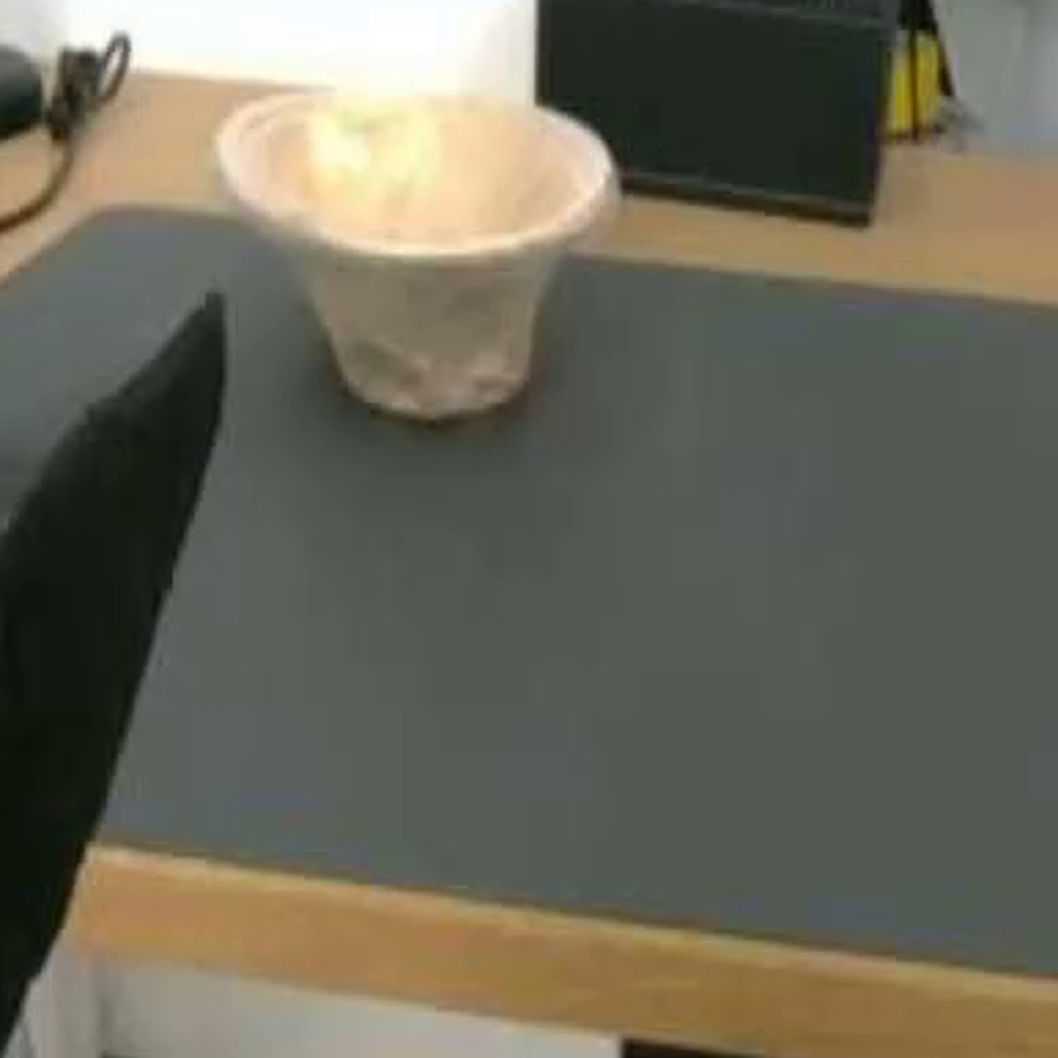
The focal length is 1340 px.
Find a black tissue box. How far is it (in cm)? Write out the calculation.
Pixel: (738, 89)
Opposite edges: (539, 57), (887, 104)
Size in pixels = √((887 − 539)² + (104 − 57)²) = 351 px
Real size ≈ 19.5 cm
Depth = focal length × real size / size in pixels = 1340 × 19.5 / 351 = 74.4 cm
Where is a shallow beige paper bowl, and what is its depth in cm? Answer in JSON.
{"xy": [456, 179], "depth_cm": 59.4}
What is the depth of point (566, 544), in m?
0.45
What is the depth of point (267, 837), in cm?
33.3
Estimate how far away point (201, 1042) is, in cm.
124.8
